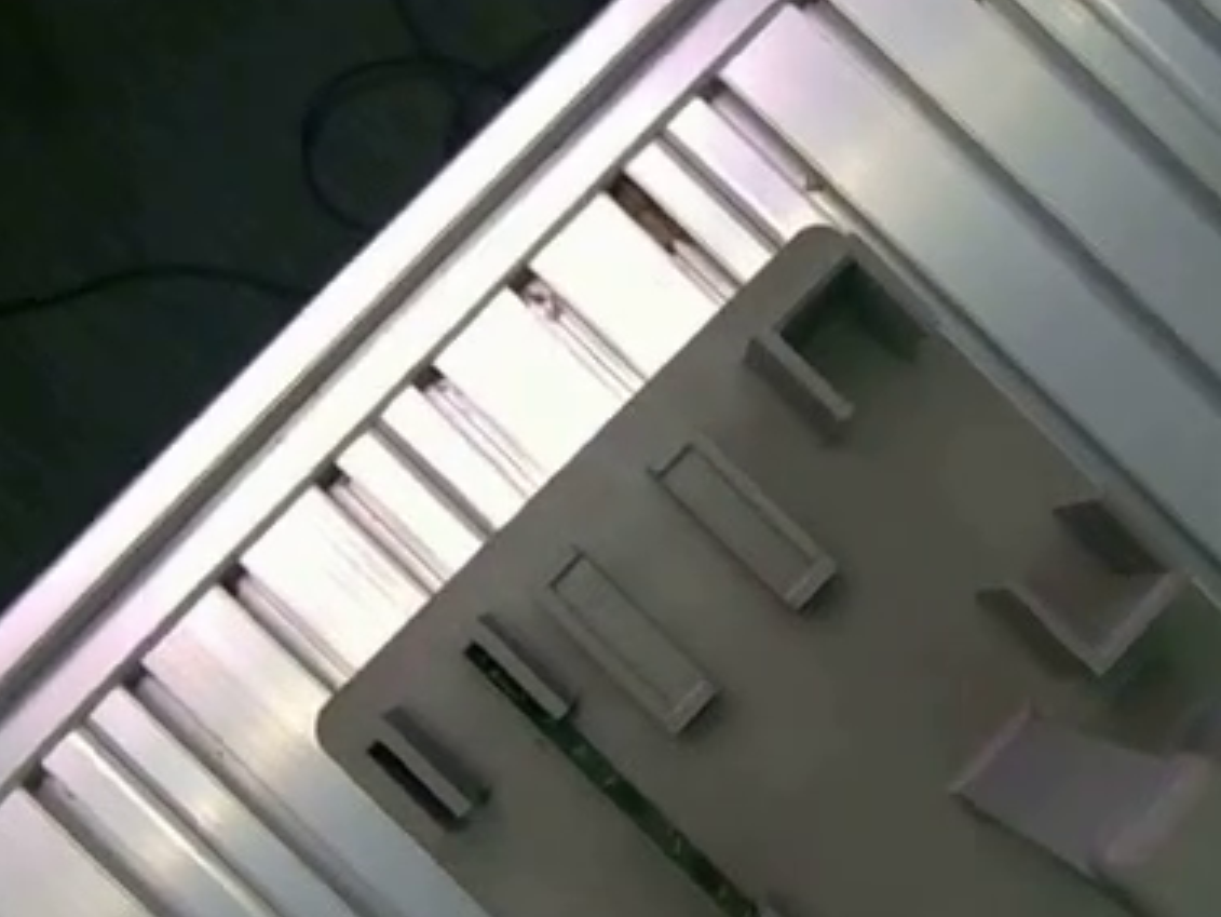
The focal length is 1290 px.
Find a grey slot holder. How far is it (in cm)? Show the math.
Position in the image: (697, 474)
Edge pixels: (678, 455), (818, 595)
Span in pixels = √((818 - 678)² + (595 - 455)²) = 198 px
Actual span ≈ 5.5 cm
Depth = focal length · actual span / span in pixels = 1290 · 5.5 / 198 = 35.8 cm
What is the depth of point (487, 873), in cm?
35.9
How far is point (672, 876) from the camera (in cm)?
36.0
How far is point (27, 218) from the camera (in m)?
1.187
